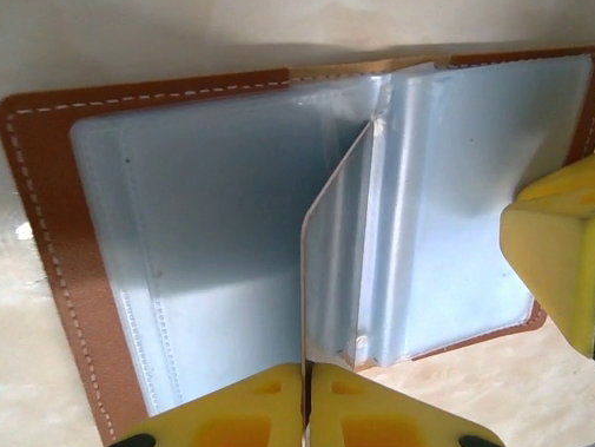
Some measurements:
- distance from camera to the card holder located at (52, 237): 10.4 centimetres.
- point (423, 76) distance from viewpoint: 10.8 centimetres.
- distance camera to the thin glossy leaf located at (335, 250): 12.4 centimetres.
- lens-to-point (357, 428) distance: 7.1 centimetres.
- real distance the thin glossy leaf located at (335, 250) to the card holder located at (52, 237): 6.8 centimetres.
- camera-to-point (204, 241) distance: 11.5 centimetres.
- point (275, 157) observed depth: 11.0 centimetres.
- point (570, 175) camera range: 13.0 centimetres.
